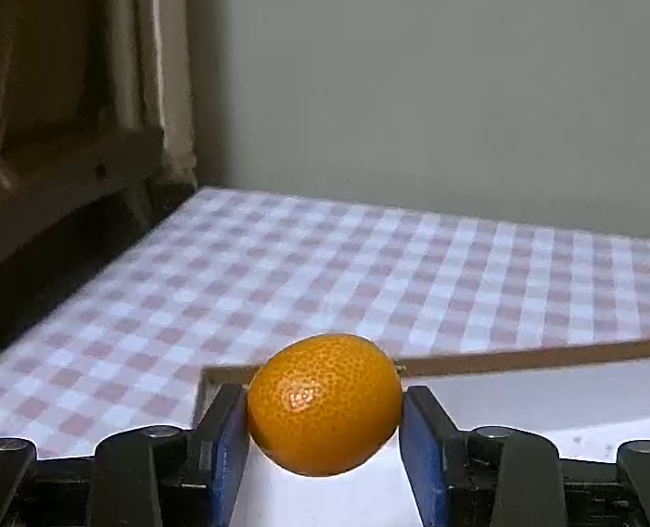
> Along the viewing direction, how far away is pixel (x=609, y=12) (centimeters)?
48.3 cm
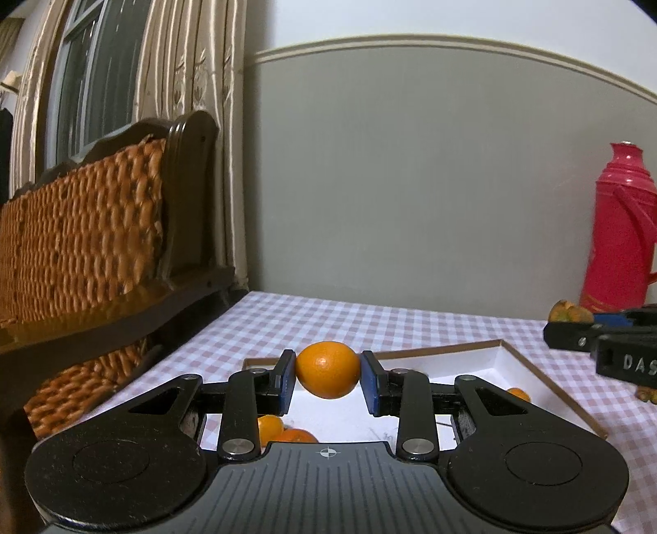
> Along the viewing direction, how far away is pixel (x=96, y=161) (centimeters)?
61.4 cm
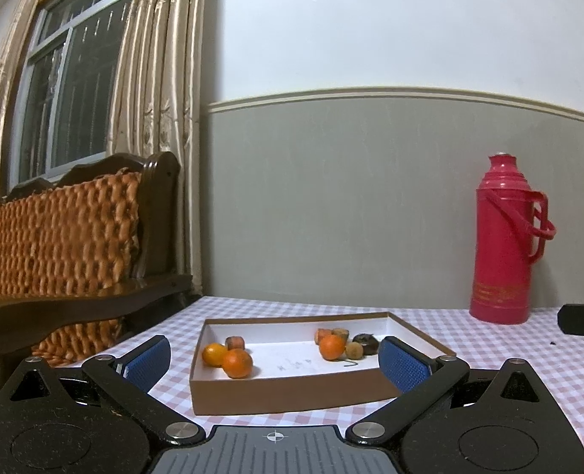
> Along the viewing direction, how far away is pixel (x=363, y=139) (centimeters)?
77.4 cm
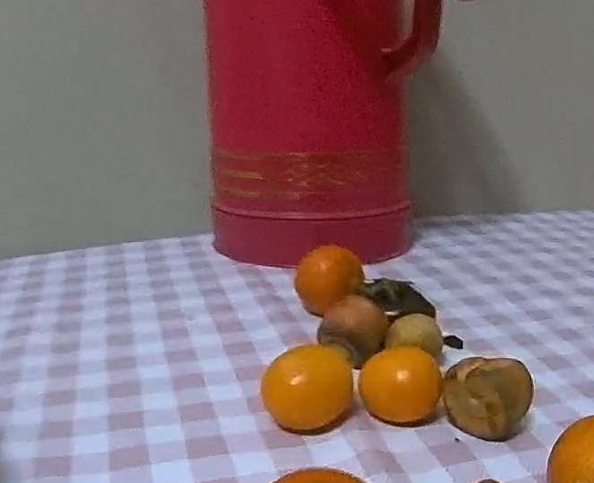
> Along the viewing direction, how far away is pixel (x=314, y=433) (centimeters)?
25.6 cm
